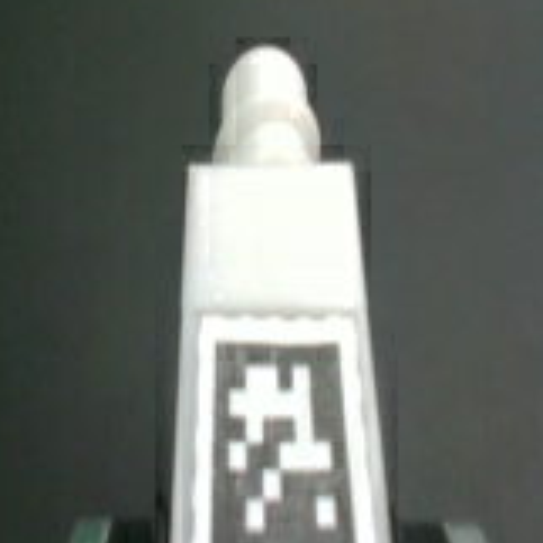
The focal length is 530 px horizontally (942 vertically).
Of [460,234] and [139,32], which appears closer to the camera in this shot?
[460,234]

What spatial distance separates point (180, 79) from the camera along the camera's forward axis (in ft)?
0.493

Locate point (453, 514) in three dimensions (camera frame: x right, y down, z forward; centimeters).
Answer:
(3.6, 2.7, 10.8)

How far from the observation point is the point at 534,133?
145 mm

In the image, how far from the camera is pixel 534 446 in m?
0.113

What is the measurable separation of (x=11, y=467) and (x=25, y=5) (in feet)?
0.292

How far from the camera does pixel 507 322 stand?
0.124m

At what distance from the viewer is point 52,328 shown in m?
0.120

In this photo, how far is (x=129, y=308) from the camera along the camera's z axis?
4.83 inches

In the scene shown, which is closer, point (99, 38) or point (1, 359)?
point (1, 359)

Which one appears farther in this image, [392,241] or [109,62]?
[109,62]

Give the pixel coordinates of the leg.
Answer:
(278, 278)

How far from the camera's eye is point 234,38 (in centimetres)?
15.6

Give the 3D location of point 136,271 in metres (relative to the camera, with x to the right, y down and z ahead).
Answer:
(-0.032, 0.000, 0.127)

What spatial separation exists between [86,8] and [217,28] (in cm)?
4.1

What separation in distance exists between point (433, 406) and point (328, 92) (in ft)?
0.192

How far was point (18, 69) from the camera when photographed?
150 millimetres

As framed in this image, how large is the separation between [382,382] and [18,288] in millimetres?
85
